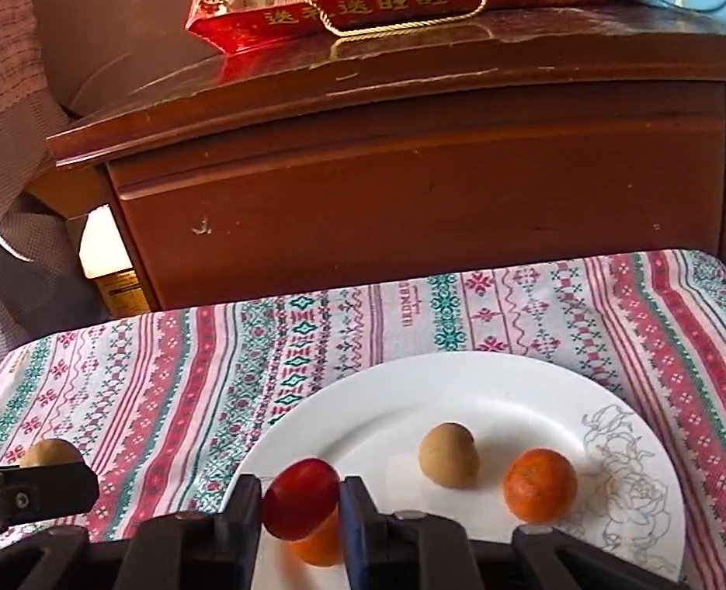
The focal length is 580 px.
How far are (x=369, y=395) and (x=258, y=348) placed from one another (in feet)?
0.342

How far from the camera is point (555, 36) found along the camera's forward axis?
0.293 metres

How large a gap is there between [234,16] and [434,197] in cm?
30.3

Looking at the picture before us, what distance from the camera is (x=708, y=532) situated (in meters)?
0.200

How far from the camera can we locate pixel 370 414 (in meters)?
0.294

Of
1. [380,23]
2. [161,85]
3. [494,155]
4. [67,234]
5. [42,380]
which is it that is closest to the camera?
[494,155]

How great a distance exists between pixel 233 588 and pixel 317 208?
0.313 metres

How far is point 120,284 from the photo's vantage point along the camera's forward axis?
23.32 inches

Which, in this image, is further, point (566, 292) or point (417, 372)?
point (566, 292)

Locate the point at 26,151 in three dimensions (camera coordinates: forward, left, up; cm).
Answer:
(55.0, 36.5, 16.9)

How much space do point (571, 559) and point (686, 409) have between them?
22.9cm

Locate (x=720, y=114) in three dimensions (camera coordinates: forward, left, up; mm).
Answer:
(312, -235, 122)

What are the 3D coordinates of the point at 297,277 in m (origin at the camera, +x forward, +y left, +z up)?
(0.410, 0.046, 0.013)

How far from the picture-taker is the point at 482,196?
0.364 meters

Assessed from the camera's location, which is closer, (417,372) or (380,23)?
(417,372)

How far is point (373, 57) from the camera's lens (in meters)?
0.311

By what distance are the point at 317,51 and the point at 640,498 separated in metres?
0.343

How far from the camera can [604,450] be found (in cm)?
24.4

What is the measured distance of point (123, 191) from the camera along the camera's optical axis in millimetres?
390

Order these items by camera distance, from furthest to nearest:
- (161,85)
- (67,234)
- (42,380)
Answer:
(67,234) → (161,85) → (42,380)

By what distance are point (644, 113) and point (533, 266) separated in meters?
0.127

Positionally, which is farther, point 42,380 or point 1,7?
point 1,7

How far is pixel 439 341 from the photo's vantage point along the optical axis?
0.348 meters
